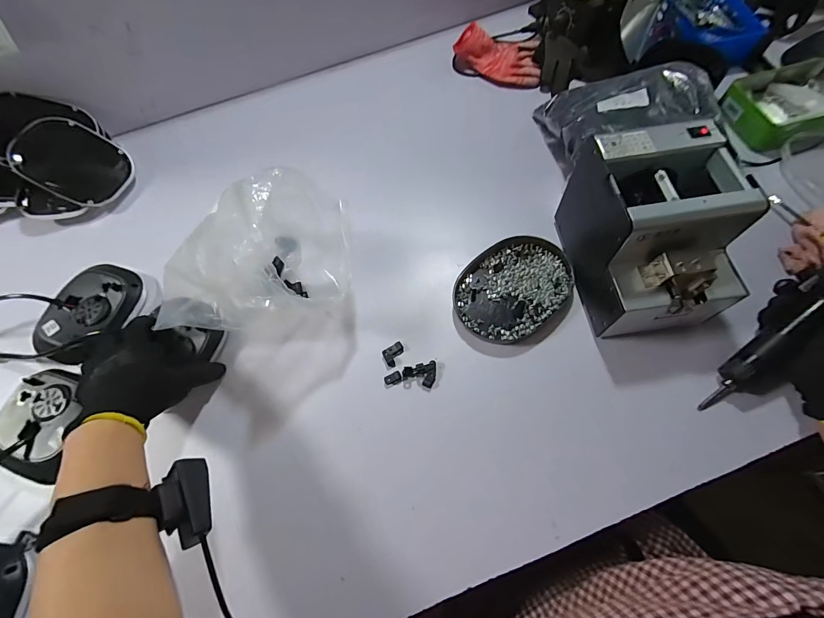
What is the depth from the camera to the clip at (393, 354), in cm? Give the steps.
Opposite edges: (383, 360), (403, 347)
Physical size across the line of sight ≈ 2.9 cm
Size in pixels = √((403 − 383)² + (360 − 347)²) = 24 px
Focal length ≈ 370 px
Distance from the camera = focal length × physical size / size in pixels = 370 × 2.9 / 24 = 44.7 cm
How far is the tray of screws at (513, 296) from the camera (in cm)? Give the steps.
Opposite edges: (453, 288), (574, 288)
Physical size across the line of sight ≈ 15.7 cm
Size in pixels = 574 − 453 = 121 px
Distance from the camera = focal length × physical size / size in pixels = 370 × 15.7 / 121 = 48.0 cm
